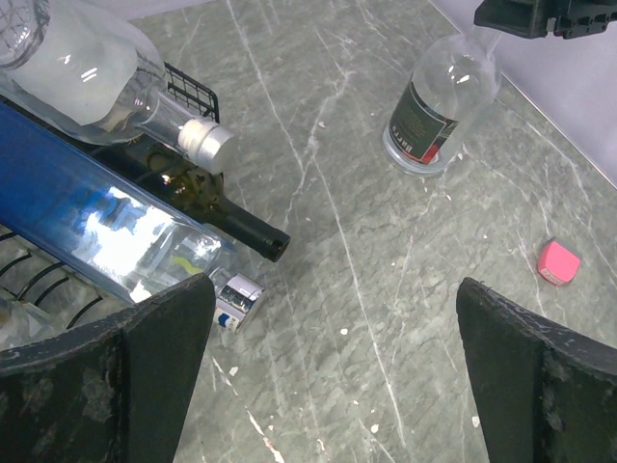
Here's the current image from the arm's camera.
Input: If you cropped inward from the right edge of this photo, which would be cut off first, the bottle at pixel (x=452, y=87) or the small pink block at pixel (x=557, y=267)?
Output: the small pink block
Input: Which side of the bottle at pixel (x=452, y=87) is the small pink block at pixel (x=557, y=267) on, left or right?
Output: right
